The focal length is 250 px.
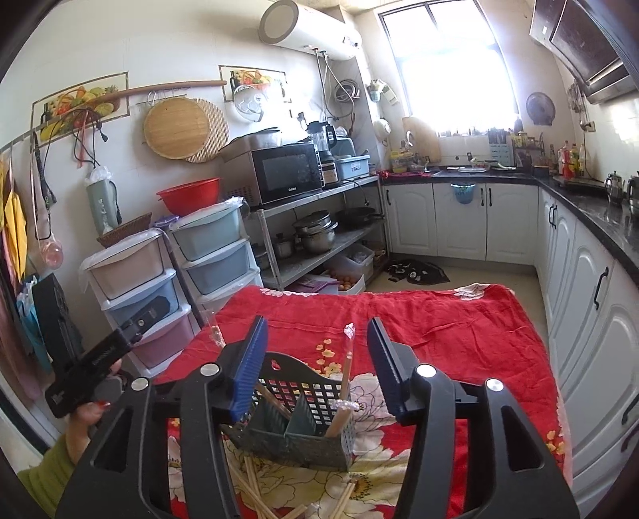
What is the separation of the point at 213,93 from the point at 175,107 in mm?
288

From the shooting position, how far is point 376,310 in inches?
21.50

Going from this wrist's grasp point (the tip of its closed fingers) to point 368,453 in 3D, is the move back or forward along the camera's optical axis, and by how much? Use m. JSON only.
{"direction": "forward", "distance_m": 0.119}

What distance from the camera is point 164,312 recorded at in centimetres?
18.9

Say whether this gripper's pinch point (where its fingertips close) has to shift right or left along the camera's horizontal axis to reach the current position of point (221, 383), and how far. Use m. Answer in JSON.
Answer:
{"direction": "left", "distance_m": 0.035}

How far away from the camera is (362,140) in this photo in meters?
2.01

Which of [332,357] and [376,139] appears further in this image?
[376,139]

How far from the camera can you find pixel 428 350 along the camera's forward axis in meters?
0.39

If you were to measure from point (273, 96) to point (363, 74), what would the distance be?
985 millimetres

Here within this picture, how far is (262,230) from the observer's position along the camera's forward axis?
3.496 ft

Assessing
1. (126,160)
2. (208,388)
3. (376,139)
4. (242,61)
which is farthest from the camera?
(376,139)

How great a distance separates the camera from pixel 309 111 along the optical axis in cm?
170.7

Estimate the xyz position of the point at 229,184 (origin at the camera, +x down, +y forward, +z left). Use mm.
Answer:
(-405, 1170, 452)

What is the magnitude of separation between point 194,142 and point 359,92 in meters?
1.54

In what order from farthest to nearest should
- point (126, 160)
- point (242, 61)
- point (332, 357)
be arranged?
1. point (242, 61)
2. point (126, 160)
3. point (332, 357)

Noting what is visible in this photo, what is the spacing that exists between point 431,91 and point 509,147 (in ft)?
2.93

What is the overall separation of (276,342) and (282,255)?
3.116 feet

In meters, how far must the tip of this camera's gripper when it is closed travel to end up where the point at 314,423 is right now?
0.25

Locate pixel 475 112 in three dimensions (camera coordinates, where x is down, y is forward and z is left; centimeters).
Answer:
(-134.9, 155.2, -141.8)

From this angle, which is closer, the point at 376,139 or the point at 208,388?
the point at 208,388

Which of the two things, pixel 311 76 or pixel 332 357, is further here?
pixel 311 76

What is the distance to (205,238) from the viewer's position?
89.1cm

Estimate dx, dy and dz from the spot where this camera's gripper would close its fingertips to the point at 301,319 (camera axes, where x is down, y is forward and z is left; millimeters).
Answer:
(102, 466, 39)

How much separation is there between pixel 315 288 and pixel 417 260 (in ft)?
3.62

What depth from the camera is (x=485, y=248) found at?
1.51 metres

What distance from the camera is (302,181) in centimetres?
120.7

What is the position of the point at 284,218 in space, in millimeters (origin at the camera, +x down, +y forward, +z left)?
(-296, 1628, 223)
